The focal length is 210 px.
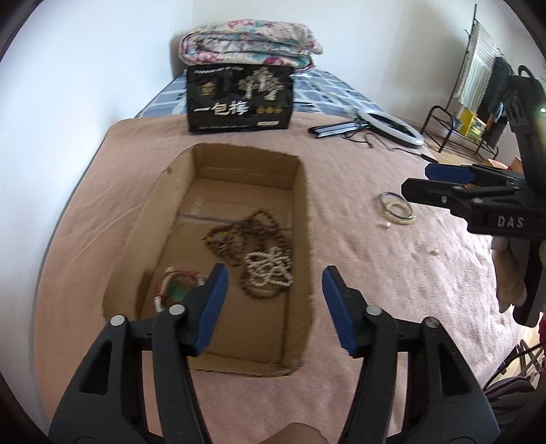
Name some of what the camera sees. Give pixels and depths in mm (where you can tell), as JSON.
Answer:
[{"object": "white bead string", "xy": [268, 270]}, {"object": "open cardboard box", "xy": [300, 191]}, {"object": "folded floral quilt", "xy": [251, 43], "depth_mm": 777}, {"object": "black printed bag", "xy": [241, 99], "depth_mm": 385}, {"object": "red-corded bracelet", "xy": [176, 285]}]

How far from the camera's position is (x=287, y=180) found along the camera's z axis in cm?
30.4

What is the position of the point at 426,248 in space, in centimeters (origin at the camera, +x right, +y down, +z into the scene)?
(25.1, 5.4, 27.7)

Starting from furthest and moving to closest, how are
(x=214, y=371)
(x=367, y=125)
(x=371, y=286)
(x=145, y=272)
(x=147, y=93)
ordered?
(x=147, y=93), (x=367, y=125), (x=371, y=286), (x=145, y=272), (x=214, y=371)

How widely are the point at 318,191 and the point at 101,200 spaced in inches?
14.27

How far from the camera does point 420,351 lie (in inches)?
1.99

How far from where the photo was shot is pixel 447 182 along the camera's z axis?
0.353 feet

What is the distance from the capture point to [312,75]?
106.5 centimetres

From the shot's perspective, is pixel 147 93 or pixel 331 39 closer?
pixel 147 93

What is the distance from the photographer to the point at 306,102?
651mm

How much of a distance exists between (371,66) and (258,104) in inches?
62.10

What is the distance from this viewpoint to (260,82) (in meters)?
0.38

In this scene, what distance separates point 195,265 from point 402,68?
2.12m

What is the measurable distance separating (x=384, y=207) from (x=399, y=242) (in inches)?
2.76

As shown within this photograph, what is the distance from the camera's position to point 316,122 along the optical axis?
50.4 centimetres

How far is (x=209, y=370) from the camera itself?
0.361 feet

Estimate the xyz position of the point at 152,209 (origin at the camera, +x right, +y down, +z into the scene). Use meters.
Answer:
(-0.136, -0.007, 0.207)

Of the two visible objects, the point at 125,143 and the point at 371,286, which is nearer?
the point at 371,286
